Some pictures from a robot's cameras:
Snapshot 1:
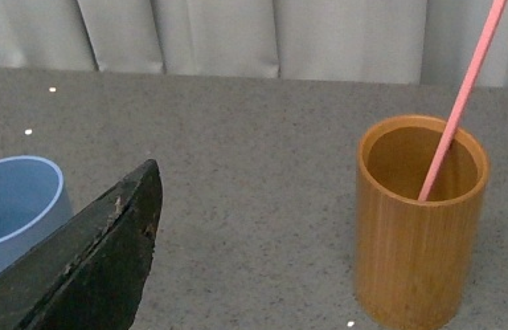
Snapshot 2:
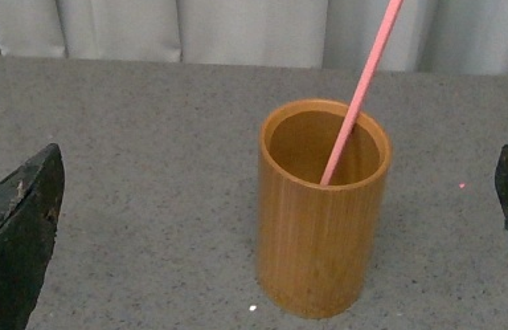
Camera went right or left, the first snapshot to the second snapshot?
right
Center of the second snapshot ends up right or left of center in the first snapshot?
right
